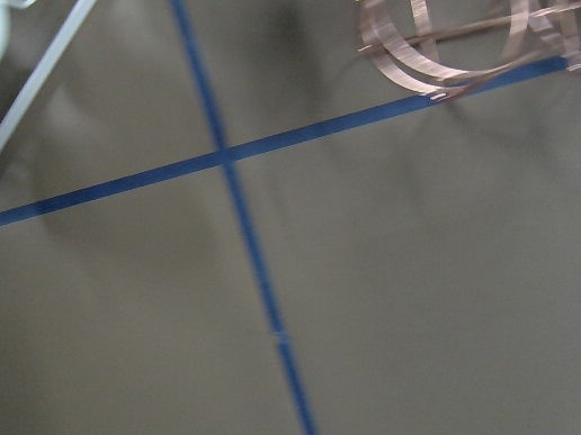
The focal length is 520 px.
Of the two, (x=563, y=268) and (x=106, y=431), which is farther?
(x=106, y=431)

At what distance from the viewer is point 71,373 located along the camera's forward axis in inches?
15.57

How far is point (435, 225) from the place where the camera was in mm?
356

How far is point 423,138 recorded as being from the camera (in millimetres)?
351

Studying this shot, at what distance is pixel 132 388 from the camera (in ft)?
1.29

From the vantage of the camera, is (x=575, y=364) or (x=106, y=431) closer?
(x=575, y=364)

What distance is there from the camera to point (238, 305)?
1.235 ft

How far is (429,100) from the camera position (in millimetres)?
348

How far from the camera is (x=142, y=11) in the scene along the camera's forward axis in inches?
14.16

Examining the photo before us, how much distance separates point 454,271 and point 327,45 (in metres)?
0.18

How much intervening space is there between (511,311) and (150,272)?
0.26 metres

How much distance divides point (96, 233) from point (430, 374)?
0.852 feet

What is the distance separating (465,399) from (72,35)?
1.233 ft

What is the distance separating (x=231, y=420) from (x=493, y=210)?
0.24 metres

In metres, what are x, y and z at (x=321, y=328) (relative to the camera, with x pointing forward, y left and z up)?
(0.372, -0.022, -0.079)

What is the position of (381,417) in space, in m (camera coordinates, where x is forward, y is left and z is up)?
(0.375, -0.065, -0.144)

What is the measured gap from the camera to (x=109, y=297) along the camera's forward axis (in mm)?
386

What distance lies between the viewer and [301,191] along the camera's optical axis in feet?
1.19

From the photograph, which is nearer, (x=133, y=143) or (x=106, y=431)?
(x=133, y=143)

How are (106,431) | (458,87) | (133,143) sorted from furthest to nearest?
1. (106,431)
2. (133,143)
3. (458,87)

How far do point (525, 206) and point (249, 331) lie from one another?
20.8 cm

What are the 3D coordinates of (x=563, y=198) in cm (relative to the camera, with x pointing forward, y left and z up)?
(34.6, -18.0, 1.3)

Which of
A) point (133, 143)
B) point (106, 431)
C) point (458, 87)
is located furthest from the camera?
point (106, 431)
